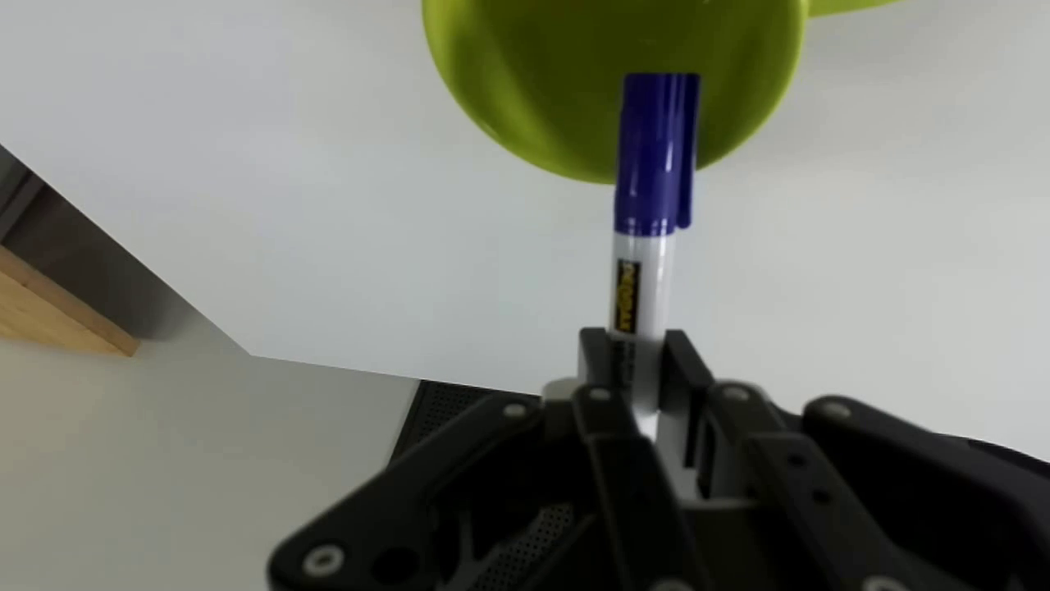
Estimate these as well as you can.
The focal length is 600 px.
Quick one: depth of the black label @ [628, 268] in inches? Round it. Don't use digits.
Six inches.
